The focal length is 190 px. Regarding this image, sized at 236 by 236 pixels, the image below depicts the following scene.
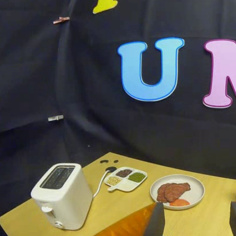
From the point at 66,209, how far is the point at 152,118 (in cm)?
59.1

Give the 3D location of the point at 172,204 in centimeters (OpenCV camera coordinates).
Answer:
(16.3, 33.2, 54.9)

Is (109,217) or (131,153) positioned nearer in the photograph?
(109,217)

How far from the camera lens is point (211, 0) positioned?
0.559 meters

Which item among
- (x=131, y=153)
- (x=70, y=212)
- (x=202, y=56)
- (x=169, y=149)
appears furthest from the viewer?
(x=131, y=153)

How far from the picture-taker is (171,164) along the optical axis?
865 millimetres

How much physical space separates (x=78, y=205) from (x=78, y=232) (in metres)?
0.106

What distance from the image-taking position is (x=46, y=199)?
0.457 metres

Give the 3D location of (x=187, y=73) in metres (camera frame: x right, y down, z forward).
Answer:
(0.269, -0.214, 0.699)

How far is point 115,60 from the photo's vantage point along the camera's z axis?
3.062 ft

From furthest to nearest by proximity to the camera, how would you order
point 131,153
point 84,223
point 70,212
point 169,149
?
point 131,153 → point 169,149 → point 84,223 → point 70,212

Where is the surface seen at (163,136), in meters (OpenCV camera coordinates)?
(0.212, 0.098, 0.852)

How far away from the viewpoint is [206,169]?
74.6 cm

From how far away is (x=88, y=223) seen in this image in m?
0.528

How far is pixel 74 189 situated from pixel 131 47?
2.372 feet

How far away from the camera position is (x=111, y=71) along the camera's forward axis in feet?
3.165

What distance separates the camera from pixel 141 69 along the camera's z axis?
0.839 meters

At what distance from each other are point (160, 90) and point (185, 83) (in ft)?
0.396

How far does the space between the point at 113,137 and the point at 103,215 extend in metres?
0.592

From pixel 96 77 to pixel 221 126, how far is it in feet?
2.396

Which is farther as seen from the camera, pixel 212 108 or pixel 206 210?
pixel 212 108

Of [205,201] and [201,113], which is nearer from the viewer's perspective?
[205,201]

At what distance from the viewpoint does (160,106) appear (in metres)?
0.820
